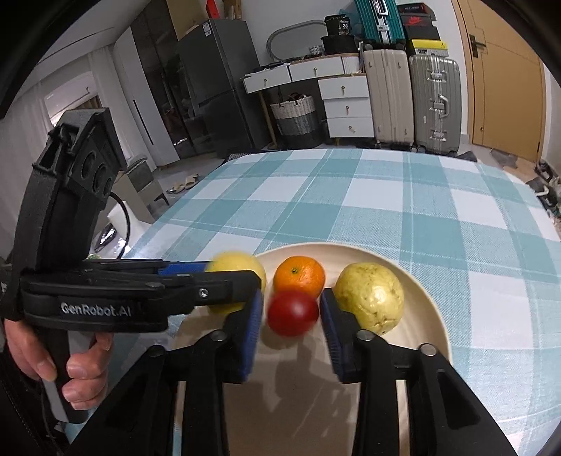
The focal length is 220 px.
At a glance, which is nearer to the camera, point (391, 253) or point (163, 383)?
point (163, 383)

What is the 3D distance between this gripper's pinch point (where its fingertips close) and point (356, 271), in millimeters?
44

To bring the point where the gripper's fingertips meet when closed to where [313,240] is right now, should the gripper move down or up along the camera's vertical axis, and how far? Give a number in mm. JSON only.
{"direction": "up", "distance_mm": 39}

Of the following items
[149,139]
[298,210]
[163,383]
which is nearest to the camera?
[163,383]

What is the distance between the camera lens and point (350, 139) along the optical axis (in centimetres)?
146.2

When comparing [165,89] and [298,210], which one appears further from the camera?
[165,89]

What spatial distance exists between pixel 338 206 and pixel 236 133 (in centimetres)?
184.7

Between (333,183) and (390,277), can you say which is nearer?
(390,277)

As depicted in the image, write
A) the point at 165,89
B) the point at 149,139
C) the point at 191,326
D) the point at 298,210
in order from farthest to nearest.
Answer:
the point at 149,139
the point at 165,89
the point at 298,210
the point at 191,326

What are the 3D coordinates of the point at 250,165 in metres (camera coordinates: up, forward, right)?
(0.167, 0.436, -0.087)

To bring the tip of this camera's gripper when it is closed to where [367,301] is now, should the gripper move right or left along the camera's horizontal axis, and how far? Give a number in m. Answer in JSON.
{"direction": "right", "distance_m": 0.042}

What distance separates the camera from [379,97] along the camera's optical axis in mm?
1089

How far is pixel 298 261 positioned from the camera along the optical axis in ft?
0.526

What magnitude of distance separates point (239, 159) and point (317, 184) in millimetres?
269

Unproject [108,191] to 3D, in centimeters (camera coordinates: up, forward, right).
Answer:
(4.0, 11.9, -14.1)

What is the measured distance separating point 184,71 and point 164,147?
1212mm

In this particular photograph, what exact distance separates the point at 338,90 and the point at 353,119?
0.785 feet

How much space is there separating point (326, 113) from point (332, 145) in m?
0.279

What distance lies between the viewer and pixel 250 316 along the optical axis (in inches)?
3.50

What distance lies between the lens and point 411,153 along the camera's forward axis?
0.325m

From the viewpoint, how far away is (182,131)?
211.0 cm

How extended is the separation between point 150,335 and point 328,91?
1.601 meters

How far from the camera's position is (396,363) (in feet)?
0.198

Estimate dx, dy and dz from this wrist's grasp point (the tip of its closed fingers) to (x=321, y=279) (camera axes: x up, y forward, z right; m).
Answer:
(0.009, 0.028, 0.022)

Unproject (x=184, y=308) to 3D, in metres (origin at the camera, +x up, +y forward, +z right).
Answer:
(-0.031, 0.091, -0.051)

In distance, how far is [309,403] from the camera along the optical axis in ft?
0.368

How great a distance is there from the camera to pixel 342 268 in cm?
17.5
